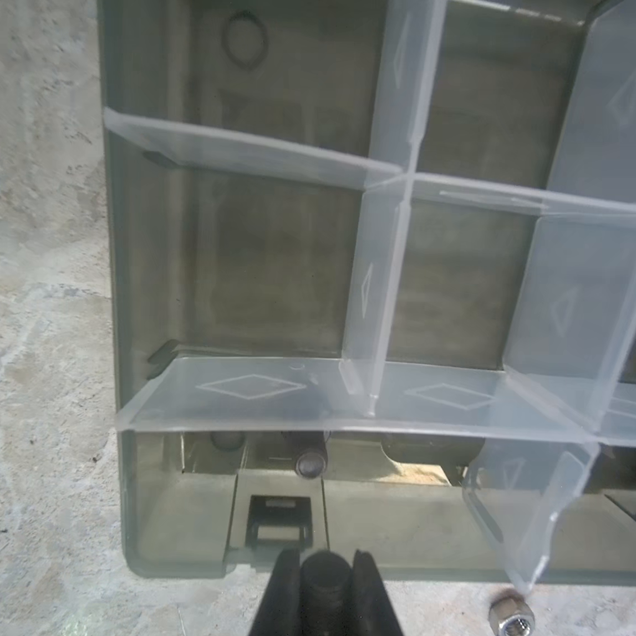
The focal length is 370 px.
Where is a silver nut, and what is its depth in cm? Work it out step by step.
Position in the image: (511, 617)
Endpoints: (492, 629), (531, 610)
Apparent span = √((531 − 492)² + (629 − 610)²) = 43 px
Actual span ≈ 2.5 cm
Distance from the camera = focal length × actual span ÷ apparent span = 370 × 2.5 ÷ 43 = 21.5 cm
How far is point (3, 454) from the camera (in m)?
0.166
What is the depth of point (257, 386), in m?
0.128
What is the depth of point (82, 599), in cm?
19.2
